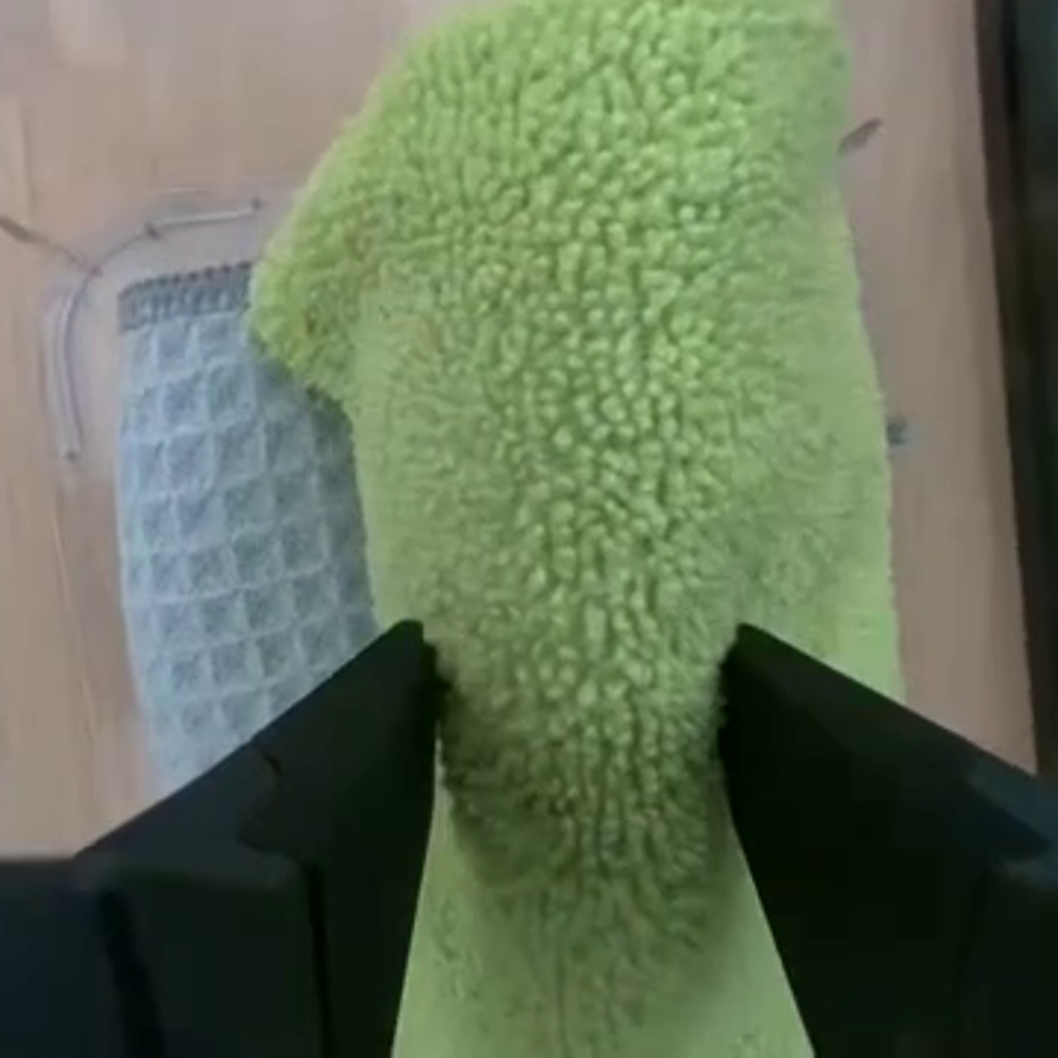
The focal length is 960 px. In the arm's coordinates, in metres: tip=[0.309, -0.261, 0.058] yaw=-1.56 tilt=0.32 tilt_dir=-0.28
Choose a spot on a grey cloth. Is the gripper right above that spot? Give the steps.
Grey cloth: pixel (233, 474)
Where the gripper would land: (563, 690)
Gap right in the picture ≈ -0.043 m
Gap up in the picture ≈ 0.024 m
Picture right, in the arm's axes = (cos(yaw), sin(yaw)) = (cos(-1.56), sin(-1.56)) = (0.011, -1.000)
Picture up, in the arm's axes = (-sin(yaw), cos(yaw)) = (1.000, 0.011)
Move = gap right * picture right + gap up * picture up = -0.043 * (0.011, -1.000) + 0.024 * (1.000, 0.011) = (0.024, 0.043) m
Target = tip + move = (0.309, -0.261) + (0.024, 0.043) = (0.333, -0.218) m
Length of the move = sqrt(0.024^2 + 0.043^2) = 0.049 m
Lined up (within 0.02 m)? 0.049 >= 0.02, so no
